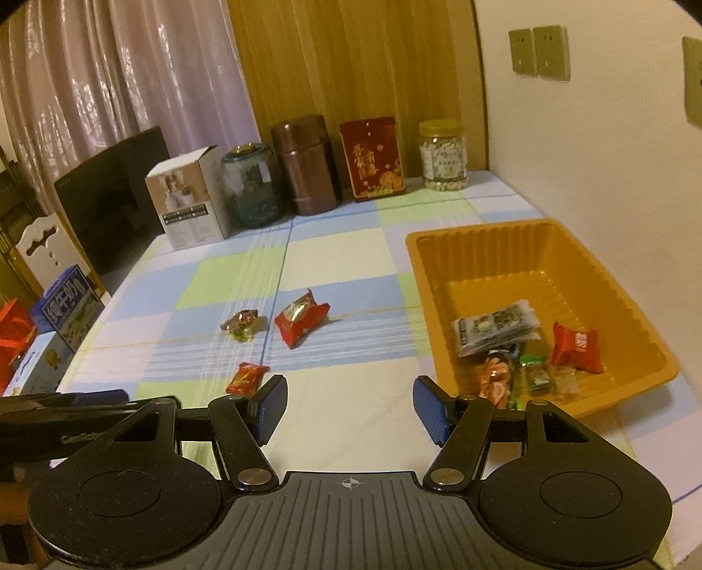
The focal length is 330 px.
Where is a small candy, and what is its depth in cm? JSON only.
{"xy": [303, 315], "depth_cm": 37.6}
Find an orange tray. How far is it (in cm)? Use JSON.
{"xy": [474, 270], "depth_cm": 39.7}
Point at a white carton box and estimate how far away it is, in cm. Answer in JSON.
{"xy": [186, 185], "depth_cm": 55.7}
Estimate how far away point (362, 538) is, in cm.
4.3
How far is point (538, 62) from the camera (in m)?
0.348
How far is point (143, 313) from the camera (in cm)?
49.0
